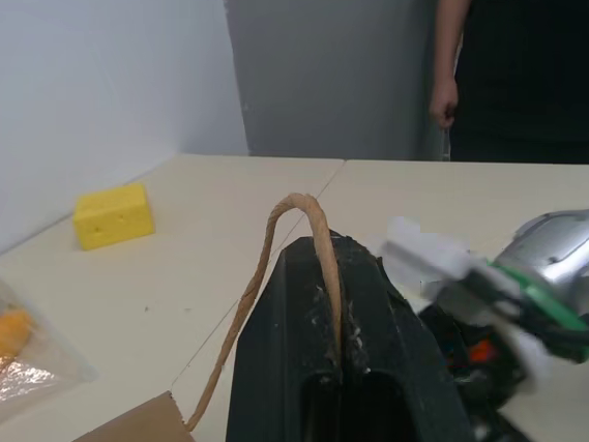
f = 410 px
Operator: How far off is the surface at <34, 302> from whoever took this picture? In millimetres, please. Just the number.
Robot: 449
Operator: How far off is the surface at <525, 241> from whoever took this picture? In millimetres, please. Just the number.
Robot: 225
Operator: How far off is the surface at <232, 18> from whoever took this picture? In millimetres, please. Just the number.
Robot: 1015
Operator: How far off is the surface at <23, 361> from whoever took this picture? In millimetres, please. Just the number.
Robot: 350
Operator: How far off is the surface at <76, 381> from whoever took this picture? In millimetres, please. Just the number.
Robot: 340
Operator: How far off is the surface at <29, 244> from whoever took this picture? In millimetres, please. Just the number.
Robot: 586
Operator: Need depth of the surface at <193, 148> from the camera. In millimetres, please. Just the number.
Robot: 930
